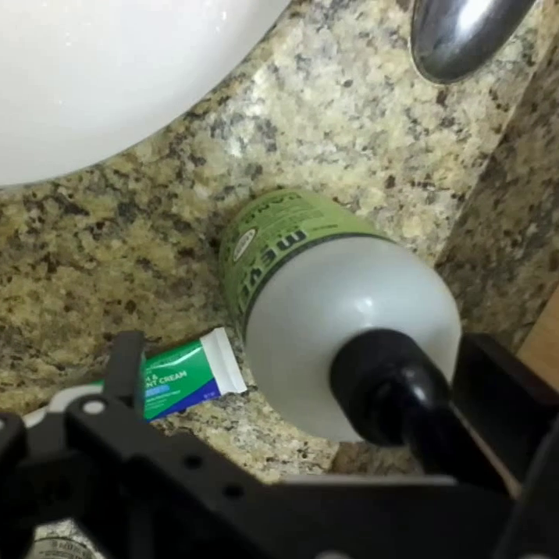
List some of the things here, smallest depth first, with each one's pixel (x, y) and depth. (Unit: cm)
1. soap pump bottle: [346, 332]; 16.1 cm
2. green cream tube: [186, 375]; 29.0 cm

